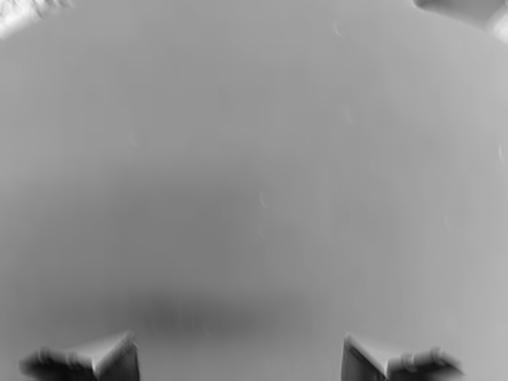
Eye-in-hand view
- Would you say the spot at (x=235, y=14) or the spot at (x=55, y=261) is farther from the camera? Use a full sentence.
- Looking at the spot at (x=235, y=14) and the spot at (x=55, y=261), the one further back is the spot at (x=235, y=14).
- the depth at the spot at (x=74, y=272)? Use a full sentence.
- In camera coordinates, the spot at (x=74, y=272) has a depth of 0.182 m.
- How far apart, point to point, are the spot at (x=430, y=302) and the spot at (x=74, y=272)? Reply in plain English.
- Straight-line distance, the spot at (x=430, y=302) to the spot at (x=74, y=272): 0.267 m.
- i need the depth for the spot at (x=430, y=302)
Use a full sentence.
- The camera depth at the spot at (x=430, y=302) is 0.188 m.
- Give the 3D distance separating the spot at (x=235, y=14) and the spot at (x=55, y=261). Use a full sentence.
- The Euclidean distance from the spot at (x=235, y=14) to the spot at (x=55, y=261) measures 0.262 m.
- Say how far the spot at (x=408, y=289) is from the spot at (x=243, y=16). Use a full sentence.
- The spot at (x=408, y=289) and the spot at (x=243, y=16) sit about 0.271 m from each other.
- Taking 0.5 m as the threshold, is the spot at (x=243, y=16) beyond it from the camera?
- Nope.
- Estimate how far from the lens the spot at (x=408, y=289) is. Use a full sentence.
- The camera is separated from the spot at (x=408, y=289) by 0.190 m.
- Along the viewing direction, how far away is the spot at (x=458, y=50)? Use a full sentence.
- From the viewpoint of this photo, the spot at (x=458, y=50) is 0.263 m away.
